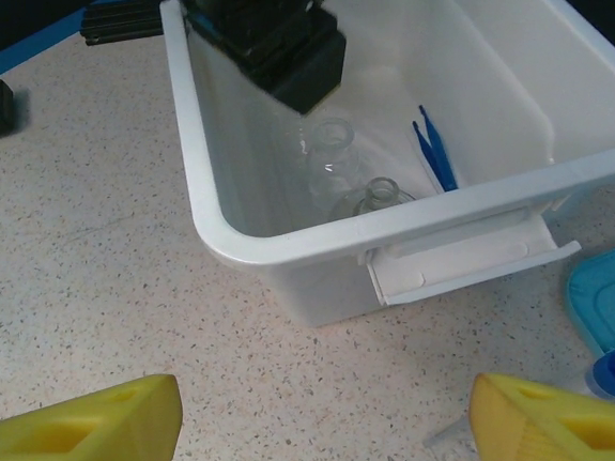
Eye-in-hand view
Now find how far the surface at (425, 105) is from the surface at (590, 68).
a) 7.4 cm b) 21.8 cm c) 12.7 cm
b
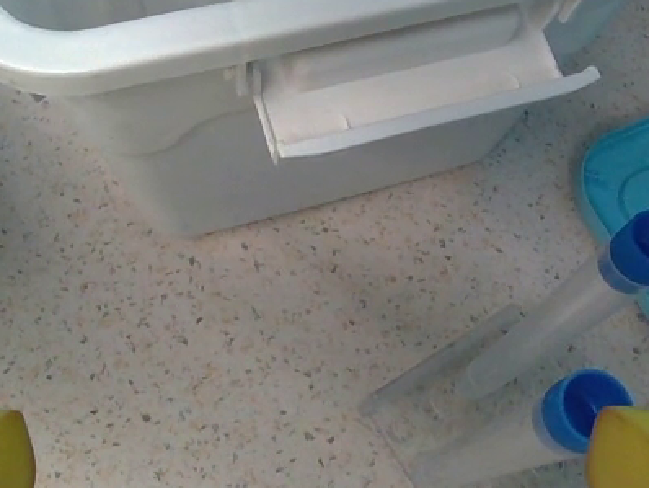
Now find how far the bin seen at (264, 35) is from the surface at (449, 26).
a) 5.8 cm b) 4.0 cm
a
